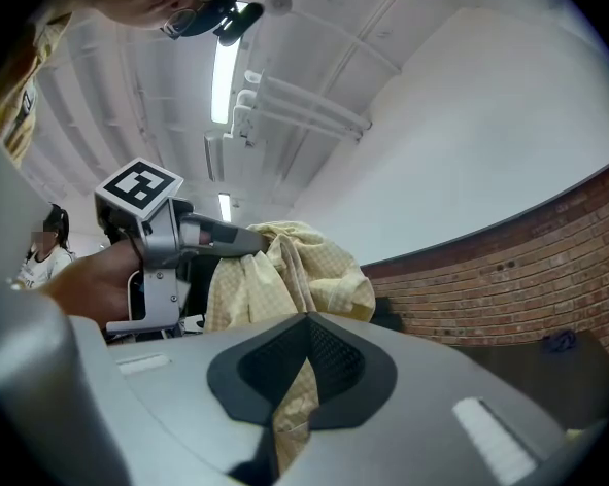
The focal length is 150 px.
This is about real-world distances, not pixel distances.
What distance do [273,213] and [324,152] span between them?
2150mm

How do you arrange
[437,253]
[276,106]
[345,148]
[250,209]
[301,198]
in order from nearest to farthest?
[437,253] < [276,106] < [345,148] < [301,198] < [250,209]

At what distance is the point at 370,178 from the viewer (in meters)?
1.385

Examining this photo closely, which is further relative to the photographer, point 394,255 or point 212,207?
point 212,207

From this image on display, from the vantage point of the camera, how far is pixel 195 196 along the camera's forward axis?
131.70 inches

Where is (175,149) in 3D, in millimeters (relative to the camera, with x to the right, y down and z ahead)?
(-2329, -1643, 2071)

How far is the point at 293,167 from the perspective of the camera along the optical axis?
2400 millimetres

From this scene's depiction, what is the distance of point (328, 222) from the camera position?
2.073 meters

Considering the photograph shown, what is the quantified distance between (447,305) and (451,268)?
0.817ft

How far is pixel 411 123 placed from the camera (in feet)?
2.989

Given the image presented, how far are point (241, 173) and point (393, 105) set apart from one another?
78.06 inches

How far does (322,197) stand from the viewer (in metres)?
2.270

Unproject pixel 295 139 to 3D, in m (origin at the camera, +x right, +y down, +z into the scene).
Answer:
(-0.145, -1.512, 2.012)

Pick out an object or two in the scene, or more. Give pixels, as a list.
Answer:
- garment (294, 276)

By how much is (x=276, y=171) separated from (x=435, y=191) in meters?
2.481

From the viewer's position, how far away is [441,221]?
0.786m

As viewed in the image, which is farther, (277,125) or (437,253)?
(277,125)

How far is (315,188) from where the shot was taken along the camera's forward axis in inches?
98.17
